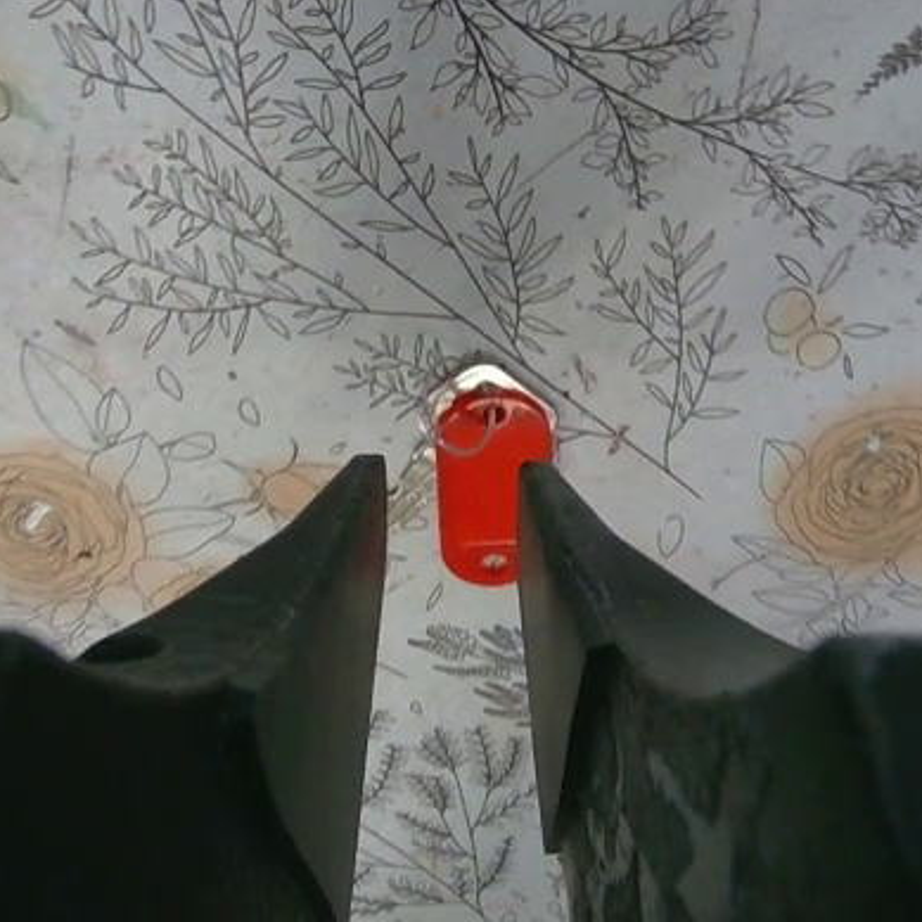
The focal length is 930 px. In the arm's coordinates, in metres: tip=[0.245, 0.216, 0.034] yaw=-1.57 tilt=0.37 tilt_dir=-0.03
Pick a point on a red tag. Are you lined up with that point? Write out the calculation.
Red tag: at (496, 430)
Spot straight below the gripper: (449, 394)
Offset right in the image ≈ 0.009 m
Offset up in the image ≈ -0.006 m
Image right, in the arm's axes = (cos(yaw), sin(yaw)) = (cos(-1.57), sin(-1.57)) = (0.001, -1.000)
Image up, in the arm's axes = (-sin(yaw), cos(yaw)) = (1.000, 0.001)
Move = offset right × image right + offset up × image up = 0.009 × (0.001, -1.000) + (-0.006) × (1.000, 0.001) = (-0.006, -0.009) m
Target = tip + move = (0.245, 0.216) + (-0.006, -0.009) = (0.239, 0.207) m
Length of the move = √((-0.006)² + (-0.009)²) = 0.011 m
Lined up (within 0.02 m)? 0.011 < 0.02, so yes
